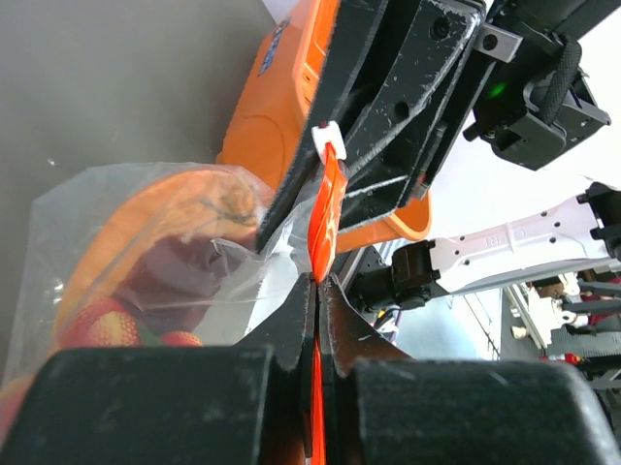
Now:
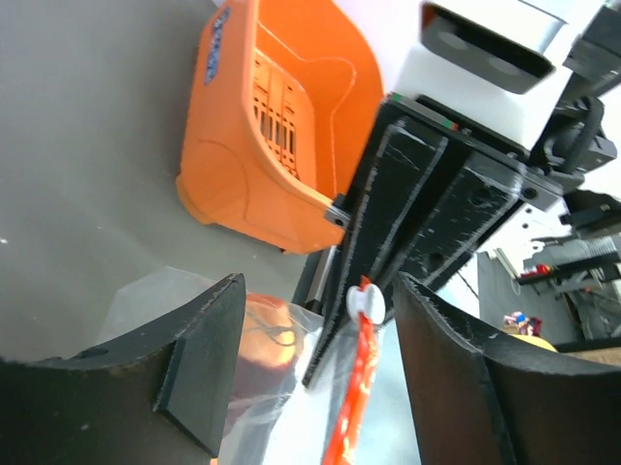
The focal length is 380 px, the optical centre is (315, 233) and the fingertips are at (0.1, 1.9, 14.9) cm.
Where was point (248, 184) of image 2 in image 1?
[285, 154]
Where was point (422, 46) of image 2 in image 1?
out of view
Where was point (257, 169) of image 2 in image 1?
[295, 137]
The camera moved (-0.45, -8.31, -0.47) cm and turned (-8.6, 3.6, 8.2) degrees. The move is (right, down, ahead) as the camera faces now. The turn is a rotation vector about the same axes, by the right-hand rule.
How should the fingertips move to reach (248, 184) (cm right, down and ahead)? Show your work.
Same point in image 1: (285, 154)
Lens distortion: small
With the camera's turn undone = (285, 154) rotated by (8.6, -3.6, -8.2) degrees = (243, 99)
Shift in y = 99 - 184 = -85 px
Pixels from centre = 99 - 233 = -134 px
Depth = (focal length * move down - pixels from centre * move ahead) / shift = (380 * (-8.31) - (-134) * (-0.47)) / (-85) = (-3157.8 - 62.98) / (-85) = -3220.78 / (-85) = 37.9 cm
Right of the camera = (x - centre x) * depth / focal length = (248 - 315) * 37.9 / 380 = -6.7 cm
Down from the camera = (y - centre y) * depth / focal length = (184 - 233) * 37.9 / 380 = -4.9 cm
Offset = (right, down, depth) - fingertips = (-6.7, -4.9, 37.9) - (0.1, 1.9, 14.9) = (-6.8, -6.8, 23.0) cm
Is that point where the fingertips would close? no
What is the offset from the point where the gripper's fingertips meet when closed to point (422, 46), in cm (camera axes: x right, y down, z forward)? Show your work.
Same point in image 1: out of view, so can't triangulate
Depth ~ 14.4 cm
Right of the camera = (x - centre x) * depth / focal length = (422 - 315) * 14.4 / 380 = 4.1 cm
Down from the camera = (y - centre y) * depth / focal length = (46 - 233) * 14.4 / 380 = -7.1 cm
Offset = (right, down, depth) - fingertips = (4.1, -7.1, 14.4) - (0.1, 1.9, 14.9) = (4.0, -9.0, -0.5) cm
Is that point where the fingertips would close? no
